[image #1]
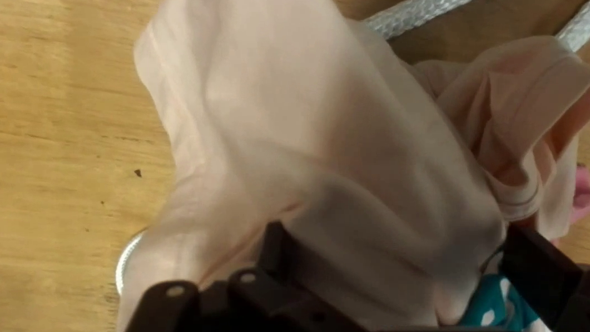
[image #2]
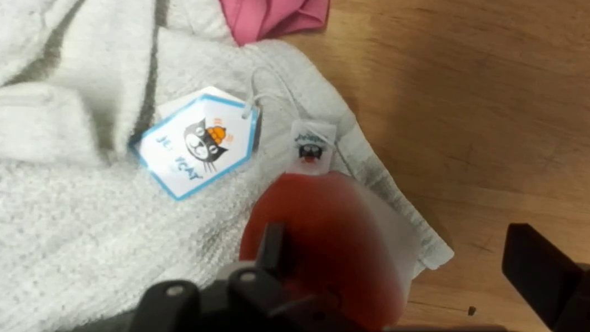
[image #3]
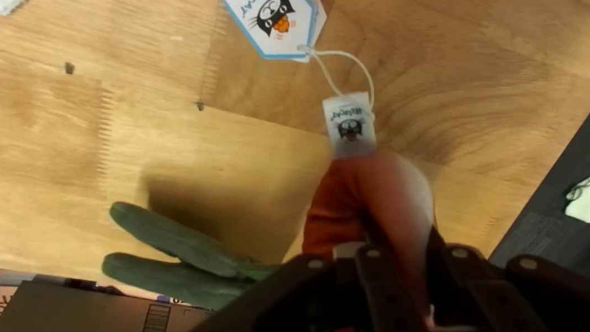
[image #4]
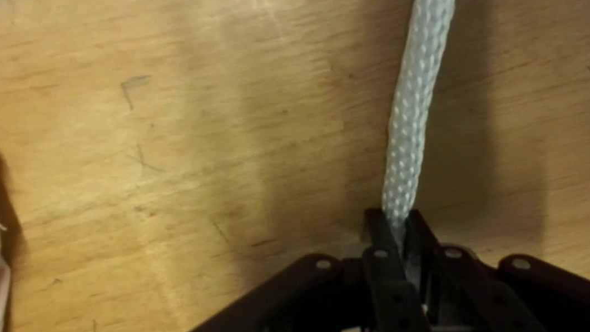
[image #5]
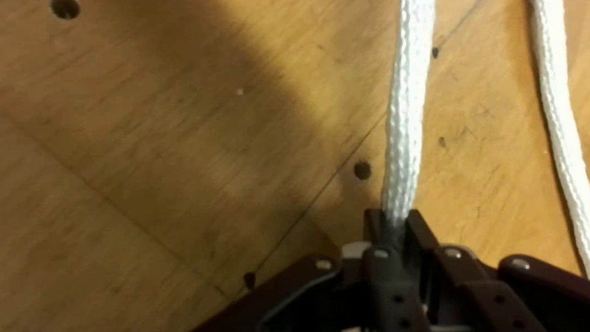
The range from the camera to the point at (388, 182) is 155 mm.
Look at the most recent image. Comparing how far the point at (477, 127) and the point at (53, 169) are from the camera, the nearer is the point at (53, 169).
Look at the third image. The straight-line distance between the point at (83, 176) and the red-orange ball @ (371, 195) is 184 mm.
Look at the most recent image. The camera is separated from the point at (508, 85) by 223 mm.
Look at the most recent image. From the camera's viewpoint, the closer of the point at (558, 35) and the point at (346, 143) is the point at (346, 143).
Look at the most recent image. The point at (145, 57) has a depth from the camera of 162 mm.
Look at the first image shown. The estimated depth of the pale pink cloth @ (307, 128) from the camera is 148 mm.
